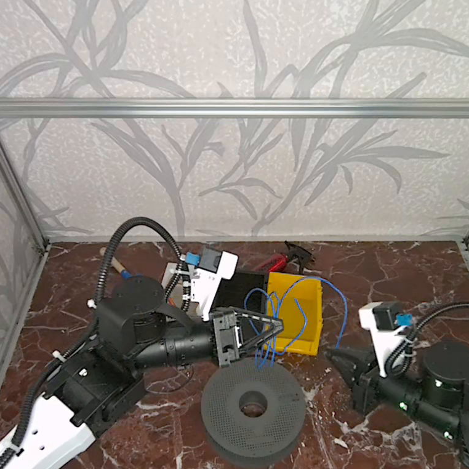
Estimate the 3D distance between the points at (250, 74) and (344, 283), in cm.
55.5
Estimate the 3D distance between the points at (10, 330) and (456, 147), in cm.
116.3
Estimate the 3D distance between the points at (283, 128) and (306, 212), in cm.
26.2
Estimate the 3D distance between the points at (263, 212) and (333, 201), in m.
0.187
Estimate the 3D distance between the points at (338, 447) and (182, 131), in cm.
75.3
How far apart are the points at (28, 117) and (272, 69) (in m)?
0.543
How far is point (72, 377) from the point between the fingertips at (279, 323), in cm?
26.2
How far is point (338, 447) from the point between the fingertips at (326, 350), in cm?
30.9
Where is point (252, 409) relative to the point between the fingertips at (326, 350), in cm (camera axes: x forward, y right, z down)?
25.0, -10.1, 16.0
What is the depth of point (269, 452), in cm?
81.0
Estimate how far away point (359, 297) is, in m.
1.122
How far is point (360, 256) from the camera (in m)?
1.208
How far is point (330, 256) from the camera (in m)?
1.205
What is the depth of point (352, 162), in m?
1.104
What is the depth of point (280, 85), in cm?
95.6
